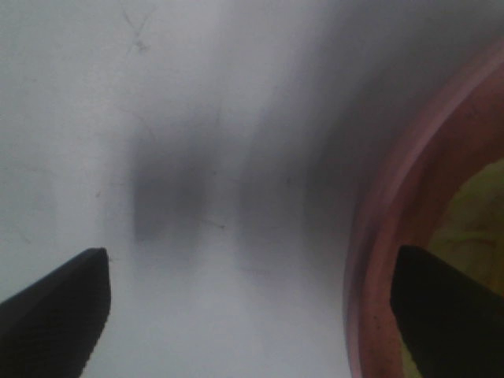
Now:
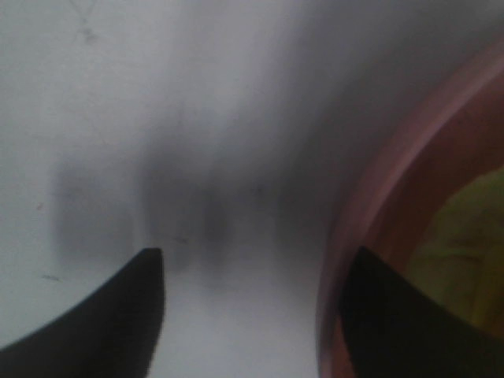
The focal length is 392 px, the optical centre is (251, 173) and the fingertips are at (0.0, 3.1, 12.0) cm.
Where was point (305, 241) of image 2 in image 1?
[331, 226]
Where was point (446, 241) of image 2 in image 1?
[462, 226]
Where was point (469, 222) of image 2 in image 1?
[482, 205]
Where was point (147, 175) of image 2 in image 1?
[190, 166]
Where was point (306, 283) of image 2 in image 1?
[331, 266]
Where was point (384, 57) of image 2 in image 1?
[397, 58]
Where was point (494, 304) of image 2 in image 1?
out of view
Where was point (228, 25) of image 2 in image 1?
[259, 33]
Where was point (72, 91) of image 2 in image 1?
[126, 94]
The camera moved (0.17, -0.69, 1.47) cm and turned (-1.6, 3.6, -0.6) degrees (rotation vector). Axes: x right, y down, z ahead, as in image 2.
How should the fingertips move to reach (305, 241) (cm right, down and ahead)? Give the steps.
Match in image 1: (331, 226)
Lens distortion: small
With the camera's turn undone = (331, 226) rotated by (1.6, -3.6, 0.6) degrees = (305, 215)
Shift in y = 215 − 241 = -26 px
Pixels from centre = 215 − 173 = 42 px
Depth = (focal length × move down − pixels from centre × move ahead) ÷ shift = (392 × (-0.69) − 42 × 1.47) ÷ (-26) = (-270.48 − 61.74) ÷ (-26) = -332.22 ÷ (-26) = 12.8 cm
Right of the camera = (x − centre x) × depth ÷ focal length = (305 − 251) × 12.8 ÷ 392 = 1.8 cm
Down from the camera = (y − centre y) × depth ÷ focal length = (241 − 173) × 12.8 ÷ 392 = 2.2 cm
From the fingertips = (right, down, depth) − fingertips = (1.8, 2.2, 12.8) − (0.0, 3.1, 12.0) = (1.8, -0.9, 0.8) cm
Would the fingertips close on that exact spot? maybe
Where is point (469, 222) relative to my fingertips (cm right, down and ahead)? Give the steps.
Match in image 1: (482, 205)
Lens distortion: small
With the camera's turn undone = (482, 205) rotated by (1.6, -3.6, 0.6) degrees = (449, 195)
Shift in y = 195 − 222 = -27 px
Pixels from centre = 195 − 173 = 22 px
Depth = (focal length × move down − pixels from centre × move ahead) ÷ shift = (392 × (-0.69) − 22 × 1.47) ÷ (-27) = (-270.48 − 32.34) ÷ (-27) = -302.82 ÷ (-27) = 11.2 cm
Right of the camera = (x − centre x) × depth ÷ focal length = (469 − 251) × 11.2 ÷ 392 = 6.2 cm
Down from the camera = (y − centre y) × depth ÷ focal length = (222 − 173) × 11.2 ÷ 392 = 1.4 cm
From the fingertips = (right, down, depth) − fingertips = (6.2, 1.4, 11.2) − (0.0, 3.1, 12.0) = (6.2, -1.7, -0.8) cm
Would the fingertips close on that exact spot? no
